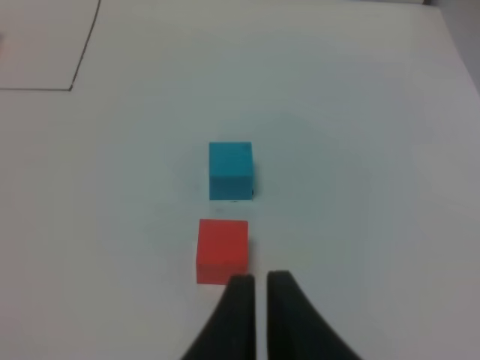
**In the left-right direction, how far is the blue cube at pixel (231, 170) from the fingers?**
That's 1.0 cm to the left.

**In the left-right direction, how far is the red cube at pixel (223, 250) from the fingers?**
That's 1.6 cm to the left.

**Approach-axis distance from fingertips to the red cube at pixel (223, 250), please.**
21.5 cm in the pointing direction.

**How far is the blue cube at pixel (231, 170) from where the picture was taken?**
The depth is 41.2 cm.

